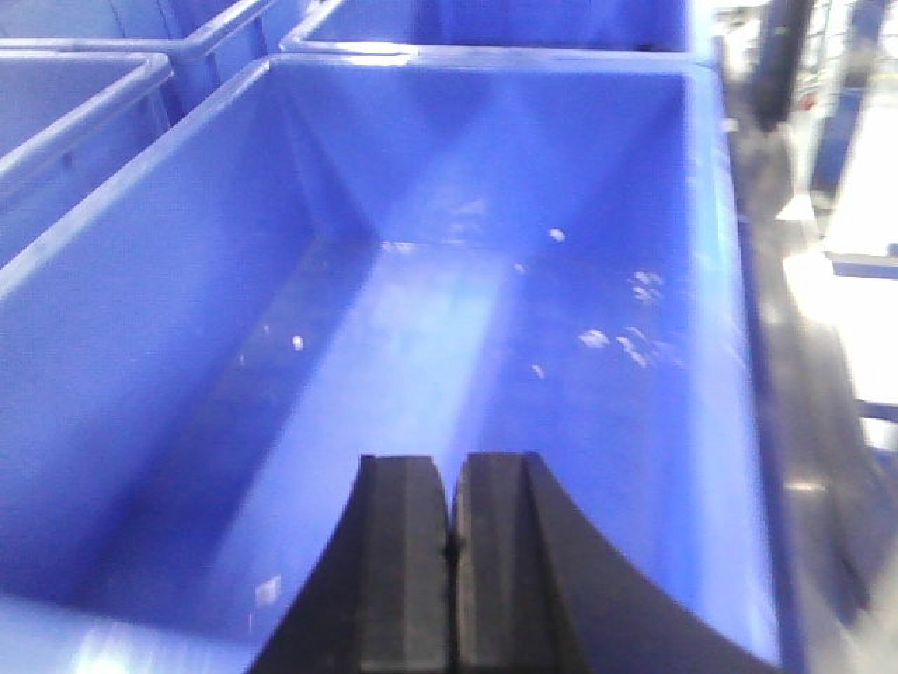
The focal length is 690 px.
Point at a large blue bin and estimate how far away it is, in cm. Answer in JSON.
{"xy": [472, 21], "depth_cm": 91.1}
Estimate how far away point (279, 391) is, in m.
0.51
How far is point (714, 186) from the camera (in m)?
0.37
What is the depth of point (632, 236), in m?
0.57
